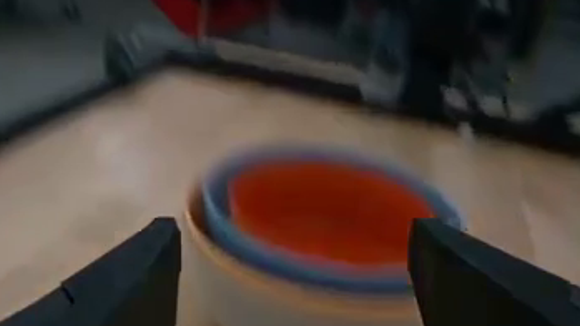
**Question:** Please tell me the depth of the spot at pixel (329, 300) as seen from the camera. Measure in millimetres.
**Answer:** 252 mm

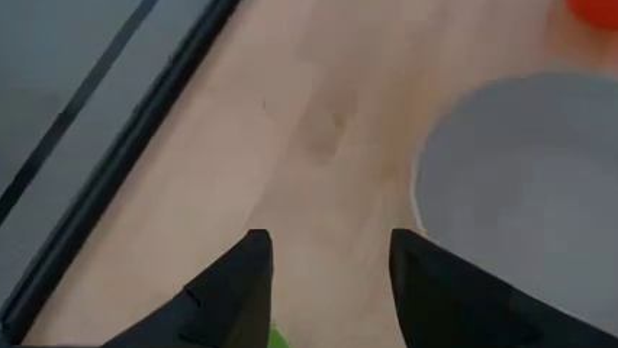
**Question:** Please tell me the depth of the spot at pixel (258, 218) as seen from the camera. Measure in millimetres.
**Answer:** 368 mm

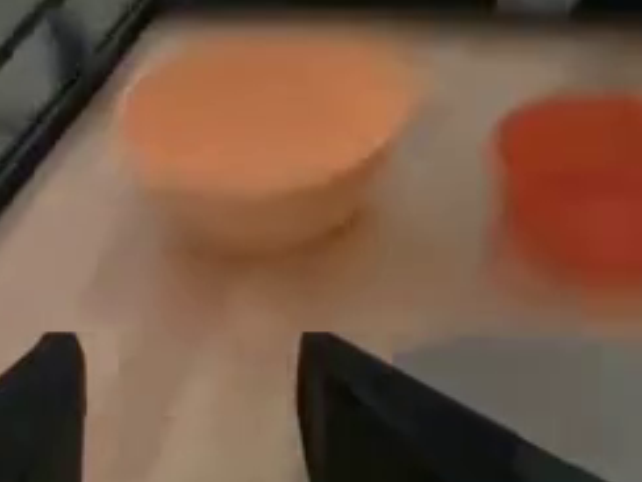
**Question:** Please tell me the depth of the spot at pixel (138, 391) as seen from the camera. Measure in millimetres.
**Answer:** 422 mm

